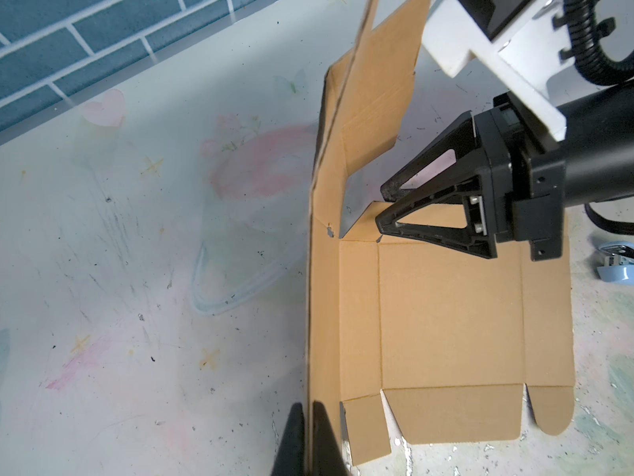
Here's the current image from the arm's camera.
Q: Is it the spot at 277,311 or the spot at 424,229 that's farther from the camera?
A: The spot at 277,311.
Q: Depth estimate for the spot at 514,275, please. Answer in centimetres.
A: 28.7 cm.
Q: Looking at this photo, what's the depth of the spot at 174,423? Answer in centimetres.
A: 25.2 cm.
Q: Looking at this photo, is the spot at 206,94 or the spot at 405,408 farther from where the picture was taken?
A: The spot at 206,94.
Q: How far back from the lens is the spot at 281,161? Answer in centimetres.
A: 33.0 cm.
